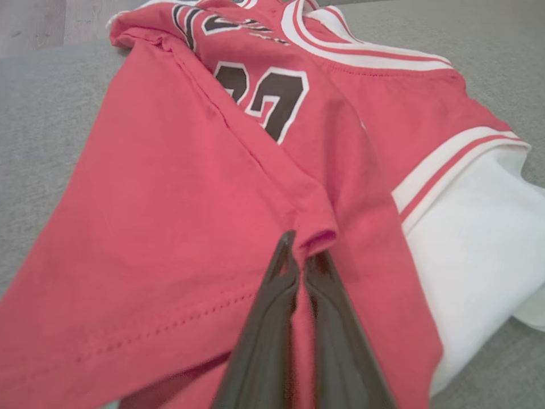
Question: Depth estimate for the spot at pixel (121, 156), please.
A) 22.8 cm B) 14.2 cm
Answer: B

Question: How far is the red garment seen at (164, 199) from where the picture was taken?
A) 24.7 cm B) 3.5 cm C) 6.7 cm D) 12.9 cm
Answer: D

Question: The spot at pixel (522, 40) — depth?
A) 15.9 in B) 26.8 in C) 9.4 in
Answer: C

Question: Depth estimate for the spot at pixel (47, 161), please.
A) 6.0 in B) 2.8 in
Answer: A

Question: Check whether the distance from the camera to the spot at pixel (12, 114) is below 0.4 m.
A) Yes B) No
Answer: A

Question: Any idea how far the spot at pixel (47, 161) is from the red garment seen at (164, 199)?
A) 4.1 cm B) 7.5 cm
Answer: B

